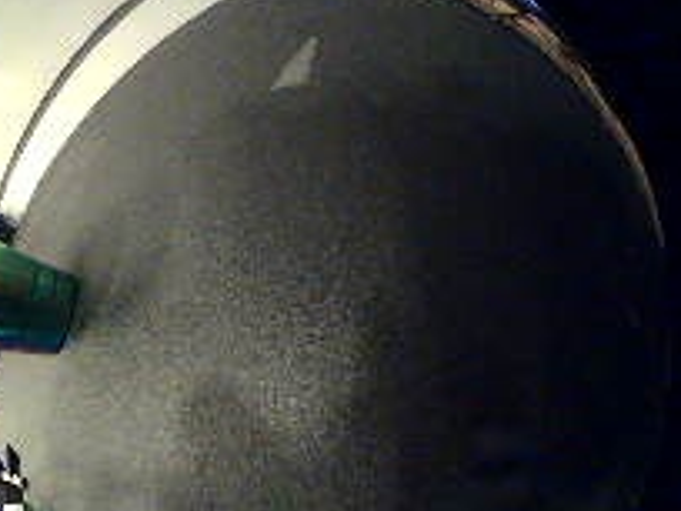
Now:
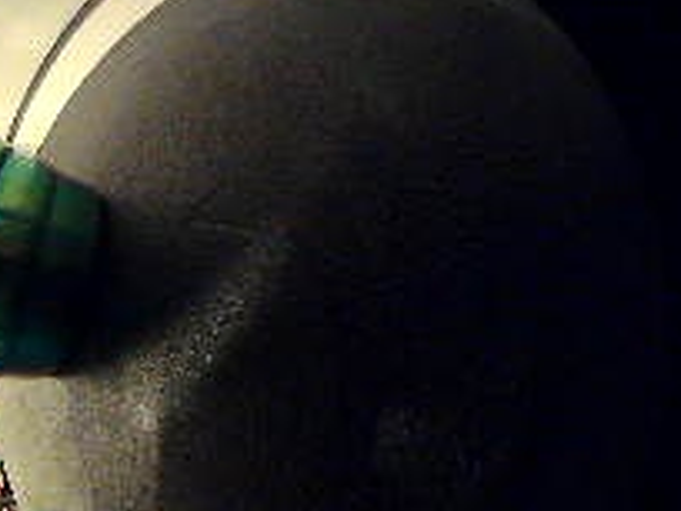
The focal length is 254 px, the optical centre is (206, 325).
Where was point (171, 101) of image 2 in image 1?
[86, 239]
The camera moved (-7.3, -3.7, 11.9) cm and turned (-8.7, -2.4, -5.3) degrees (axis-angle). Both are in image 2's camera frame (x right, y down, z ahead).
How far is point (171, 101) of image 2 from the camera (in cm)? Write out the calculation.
Same point in image 1: (86, 239)
Lens distortion: too large to triangulate
Depth ~ 6.4 cm
